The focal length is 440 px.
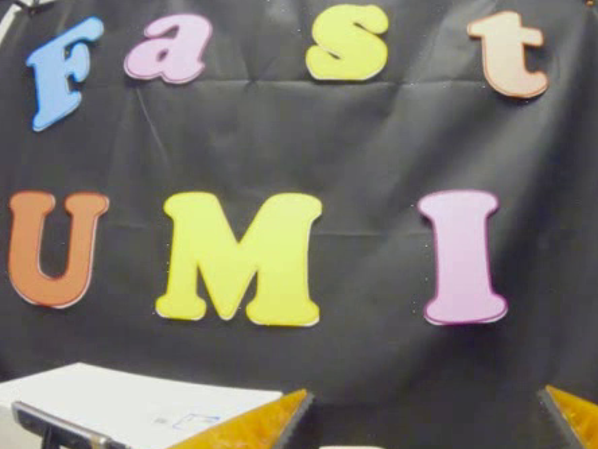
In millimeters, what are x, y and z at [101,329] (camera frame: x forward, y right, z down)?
(897, -465, 260)

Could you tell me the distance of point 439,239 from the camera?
834 millimetres

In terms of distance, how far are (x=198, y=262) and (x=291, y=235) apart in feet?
0.69

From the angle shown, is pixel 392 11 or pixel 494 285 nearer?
pixel 494 285

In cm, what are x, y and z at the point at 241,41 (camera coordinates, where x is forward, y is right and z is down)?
(99.5, -16.7, -50.8)

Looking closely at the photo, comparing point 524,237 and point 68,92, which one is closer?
point 524,237

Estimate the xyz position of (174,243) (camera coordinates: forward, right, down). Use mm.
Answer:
(919, -274, 45)

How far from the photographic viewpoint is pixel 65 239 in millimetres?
941

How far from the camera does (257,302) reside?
0.88 metres

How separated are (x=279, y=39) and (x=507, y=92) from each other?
1.854ft

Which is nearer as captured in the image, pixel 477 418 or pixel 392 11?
pixel 477 418

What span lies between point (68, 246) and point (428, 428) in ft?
3.04

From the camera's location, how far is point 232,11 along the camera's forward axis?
100.8cm

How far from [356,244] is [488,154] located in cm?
36.4

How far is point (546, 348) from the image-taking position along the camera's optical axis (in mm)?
782

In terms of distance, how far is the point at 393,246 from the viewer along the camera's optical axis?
2.823 ft

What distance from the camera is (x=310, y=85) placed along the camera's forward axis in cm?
95.3

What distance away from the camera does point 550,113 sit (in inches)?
33.22

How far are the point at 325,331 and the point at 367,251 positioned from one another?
0.660ft

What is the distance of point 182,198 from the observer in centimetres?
93.5

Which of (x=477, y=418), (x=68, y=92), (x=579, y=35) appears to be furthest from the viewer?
(x=68, y=92)

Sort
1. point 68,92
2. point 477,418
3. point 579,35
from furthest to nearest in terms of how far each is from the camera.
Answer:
point 68,92
point 579,35
point 477,418

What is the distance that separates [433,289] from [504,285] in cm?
15.4
